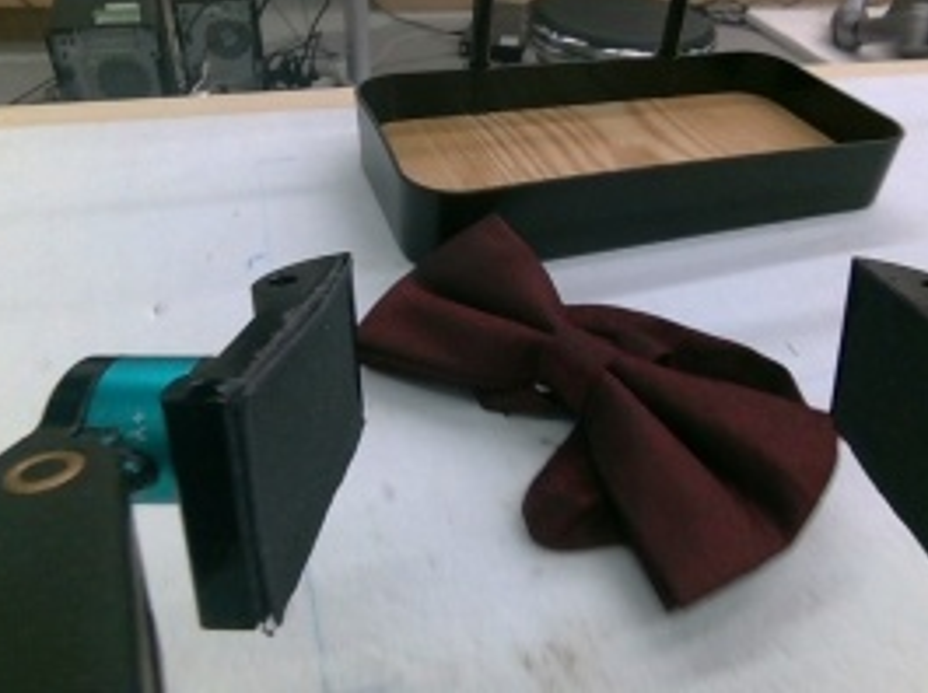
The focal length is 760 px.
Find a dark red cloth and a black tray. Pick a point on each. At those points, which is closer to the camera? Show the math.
Dark red cloth: pixel (688, 470), depth ≈ 16.4 cm
Black tray: pixel (600, 211), depth ≈ 25.3 cm
Comparison: 16.4 < 25.3
Closer to the camera: dark red cloth
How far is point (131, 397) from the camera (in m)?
0.07
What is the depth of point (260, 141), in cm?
31.1
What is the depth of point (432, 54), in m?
2.23
